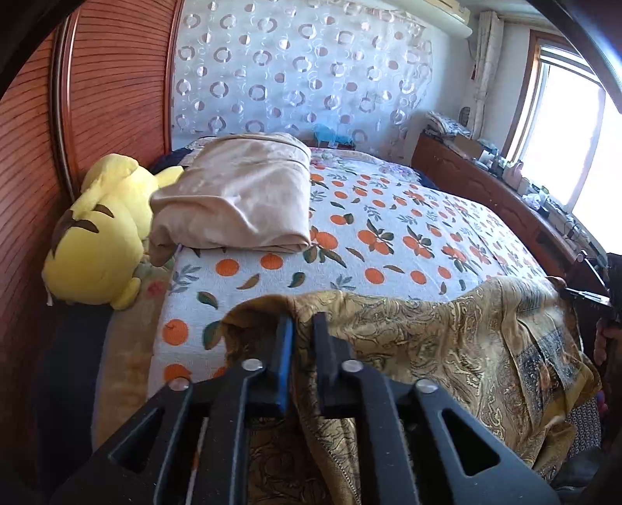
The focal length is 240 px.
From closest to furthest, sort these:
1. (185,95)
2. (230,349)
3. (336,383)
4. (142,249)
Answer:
1. (336,383)
2. (230,349)
3. (142,249)
4. (185,95)

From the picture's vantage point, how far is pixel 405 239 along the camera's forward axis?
28.1cm

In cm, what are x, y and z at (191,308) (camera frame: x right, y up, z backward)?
(-8.4, -3.6, -15.9)

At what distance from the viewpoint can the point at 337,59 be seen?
141.0 centimetres

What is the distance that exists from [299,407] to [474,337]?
0.560 ft

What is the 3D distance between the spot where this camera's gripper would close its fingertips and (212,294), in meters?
0.083

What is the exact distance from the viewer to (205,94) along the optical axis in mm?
1454

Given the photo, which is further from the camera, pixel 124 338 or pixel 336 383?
pixel 124 338

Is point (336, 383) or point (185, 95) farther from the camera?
point (185, 95)

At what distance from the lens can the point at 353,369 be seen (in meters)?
0.074

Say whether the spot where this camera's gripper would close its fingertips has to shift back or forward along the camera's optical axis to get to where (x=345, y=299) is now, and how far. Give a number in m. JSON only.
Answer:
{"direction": "forward", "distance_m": 0.033}

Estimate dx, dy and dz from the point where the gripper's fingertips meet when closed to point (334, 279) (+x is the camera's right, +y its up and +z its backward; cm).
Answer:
(2.5, 1.8, -7.9)

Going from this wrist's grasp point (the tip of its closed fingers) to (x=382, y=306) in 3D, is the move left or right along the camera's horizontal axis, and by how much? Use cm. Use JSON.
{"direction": "right", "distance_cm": 5.8}

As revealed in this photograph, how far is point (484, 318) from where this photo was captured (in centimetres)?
18.4

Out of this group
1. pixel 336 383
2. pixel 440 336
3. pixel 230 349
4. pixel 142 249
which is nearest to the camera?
pixel 336 383

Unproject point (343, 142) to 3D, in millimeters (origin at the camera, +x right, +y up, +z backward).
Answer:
(313, 999, -1833)

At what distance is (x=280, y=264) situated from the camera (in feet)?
0.688

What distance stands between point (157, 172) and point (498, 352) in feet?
3.496

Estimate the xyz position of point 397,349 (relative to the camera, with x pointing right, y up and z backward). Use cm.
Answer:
(6.5, -6.4, -15.5)

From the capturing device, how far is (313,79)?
1.528 meters

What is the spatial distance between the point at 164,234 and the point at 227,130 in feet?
6.283

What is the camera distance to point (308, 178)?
28.5cm

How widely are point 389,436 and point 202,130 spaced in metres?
2.169

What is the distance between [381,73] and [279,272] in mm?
2156

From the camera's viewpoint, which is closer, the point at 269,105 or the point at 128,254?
the point at 128,254

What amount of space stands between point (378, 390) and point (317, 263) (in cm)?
16.1

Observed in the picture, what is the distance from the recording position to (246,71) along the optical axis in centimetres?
139.3
